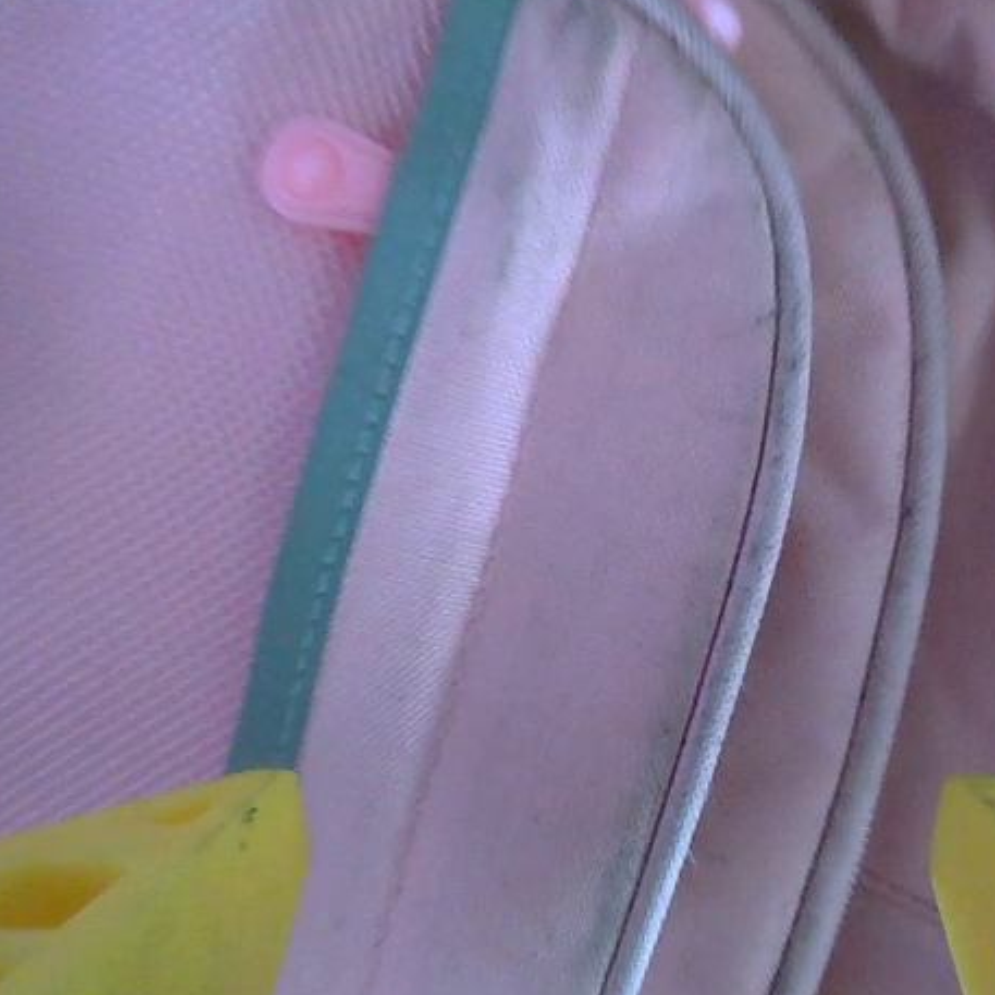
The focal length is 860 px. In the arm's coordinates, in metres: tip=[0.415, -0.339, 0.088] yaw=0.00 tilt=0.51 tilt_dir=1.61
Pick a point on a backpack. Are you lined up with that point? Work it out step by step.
Backpack: pixel (630, 423)
Where the gripper would land: (619, 730)
Offset right in the image ≈ 0.001 m
Offset up in the image ≈ 0.038 m
Image right, in the arm's axes = (cos(yaw), sin(yaw)) = (cos(0.00), sin(0.00)) = (1.000, 0.000)
Image up, in the arm's axes = (-sin(yaw), cos(yaw)) = (0.000, 1.000)
Move = offset right × image right + offset up × image up = 0.001 × (1.000, 0.000) + 0.038 × (0.000, 1.000) = (0.001, 0.038) m
New position = tip + move = (0.415, -0.339) + (0.001, 0.038) = (0.416, -0.301) m
Distance to move = √(0.001² + 0.038²) = 0.038 m
Lined up (within 0.02 m)? 0.038 ≥ 0.02, so no
